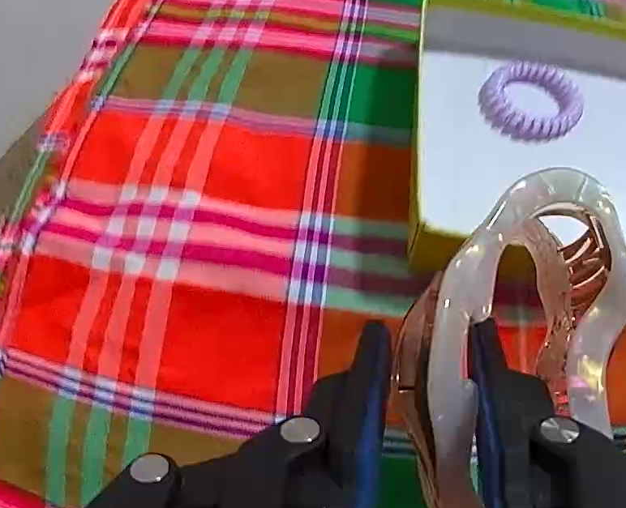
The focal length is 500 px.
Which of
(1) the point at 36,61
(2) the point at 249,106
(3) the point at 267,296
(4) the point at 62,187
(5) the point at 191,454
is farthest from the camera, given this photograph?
(1) the point at 36,61

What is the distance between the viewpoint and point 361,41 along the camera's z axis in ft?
0.85

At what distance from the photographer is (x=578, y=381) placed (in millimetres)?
100

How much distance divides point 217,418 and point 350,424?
0.309 feet

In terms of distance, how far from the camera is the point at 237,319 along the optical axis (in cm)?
18.2

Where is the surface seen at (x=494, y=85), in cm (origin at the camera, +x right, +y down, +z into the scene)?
(9.1, -8.6, 23.2)

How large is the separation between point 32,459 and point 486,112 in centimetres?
25.4

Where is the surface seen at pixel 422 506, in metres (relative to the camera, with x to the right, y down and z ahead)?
(0.032, 0.086, 0.150)

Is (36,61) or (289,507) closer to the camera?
(289,507)

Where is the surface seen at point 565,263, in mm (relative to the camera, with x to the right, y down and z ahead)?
(66, 4, 120)

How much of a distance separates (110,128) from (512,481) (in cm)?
22.8

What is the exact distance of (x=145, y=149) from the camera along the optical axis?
221mm

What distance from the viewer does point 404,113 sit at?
0.763ft

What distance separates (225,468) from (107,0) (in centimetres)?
99.9

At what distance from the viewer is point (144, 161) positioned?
0.22m

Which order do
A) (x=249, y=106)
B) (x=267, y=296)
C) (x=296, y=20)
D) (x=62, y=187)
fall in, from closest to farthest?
(x=267, y=296), (x=62, y=187), (x=249, y=106), (x=296, y=20)

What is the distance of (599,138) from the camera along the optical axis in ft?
0.72

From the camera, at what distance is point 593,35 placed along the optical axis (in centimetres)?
22.8

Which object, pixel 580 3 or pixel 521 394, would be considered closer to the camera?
pixel 521 394

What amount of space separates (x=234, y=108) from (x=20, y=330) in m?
0.14

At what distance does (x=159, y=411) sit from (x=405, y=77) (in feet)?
0.65

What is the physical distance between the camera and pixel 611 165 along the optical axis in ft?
0.69

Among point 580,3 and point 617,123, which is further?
point 580,3
